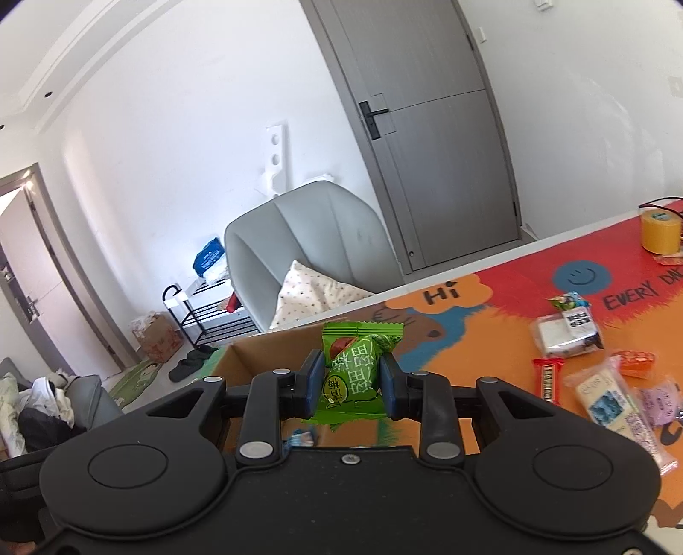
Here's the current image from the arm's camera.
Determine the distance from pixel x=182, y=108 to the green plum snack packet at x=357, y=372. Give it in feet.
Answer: 7.0 feet
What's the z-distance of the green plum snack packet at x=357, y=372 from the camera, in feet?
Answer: 0.4 feet
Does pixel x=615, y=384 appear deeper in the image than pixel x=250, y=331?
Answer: no
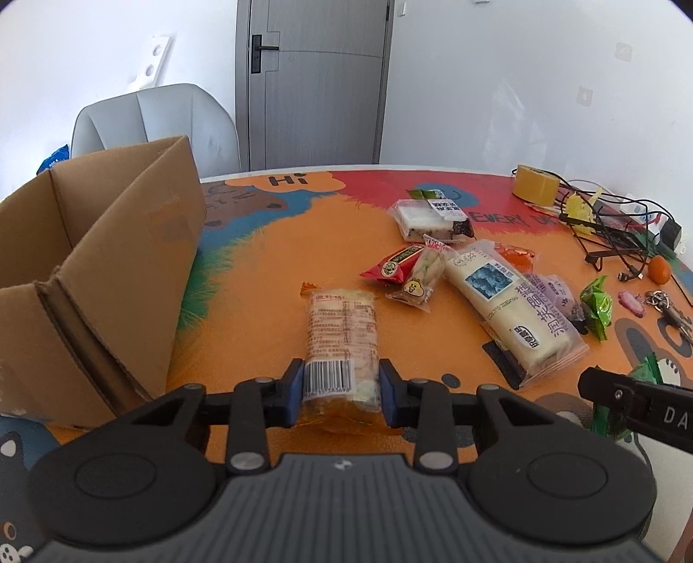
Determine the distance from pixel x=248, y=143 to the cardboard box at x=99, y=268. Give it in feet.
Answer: 5.9 feet
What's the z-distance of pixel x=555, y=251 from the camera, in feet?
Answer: 1.1 feet
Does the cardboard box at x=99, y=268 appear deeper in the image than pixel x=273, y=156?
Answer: no
